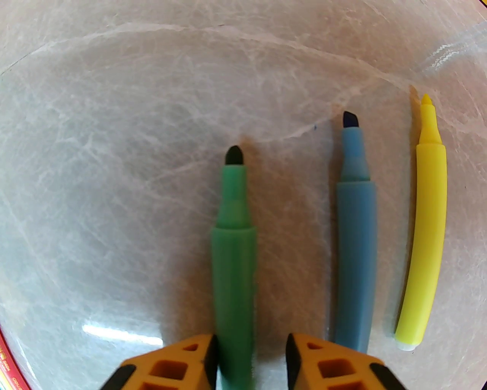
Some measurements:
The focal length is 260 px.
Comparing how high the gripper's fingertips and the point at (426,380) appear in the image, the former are higher.
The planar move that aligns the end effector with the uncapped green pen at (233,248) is 0.6 cm to the left and 3.9 cm up.
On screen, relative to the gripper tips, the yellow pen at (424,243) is higher.
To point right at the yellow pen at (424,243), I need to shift 7.6 cm to the right and 3.0 cm up.
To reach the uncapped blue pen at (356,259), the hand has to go right.
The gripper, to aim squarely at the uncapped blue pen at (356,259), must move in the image up.
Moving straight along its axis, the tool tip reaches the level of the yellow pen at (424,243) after 1.5 cm.
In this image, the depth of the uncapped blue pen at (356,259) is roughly 8.3 cm.
